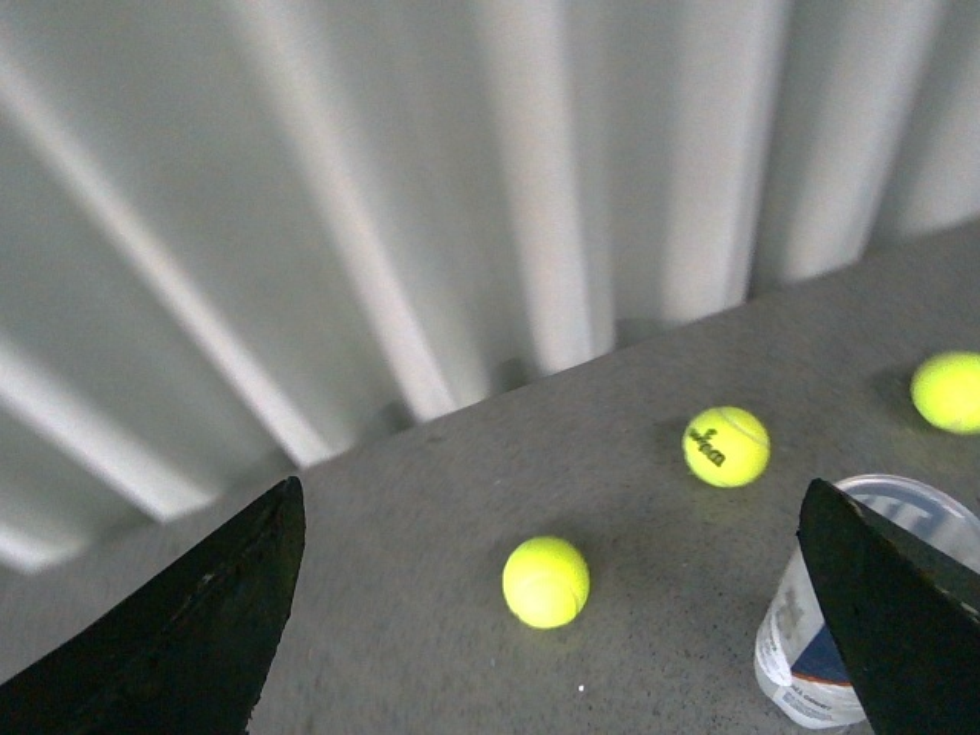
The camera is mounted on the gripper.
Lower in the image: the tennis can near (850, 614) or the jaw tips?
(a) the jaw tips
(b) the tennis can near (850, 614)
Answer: b
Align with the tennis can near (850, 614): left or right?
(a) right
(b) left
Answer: a
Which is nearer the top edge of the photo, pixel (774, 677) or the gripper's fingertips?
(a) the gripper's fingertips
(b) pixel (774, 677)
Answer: a
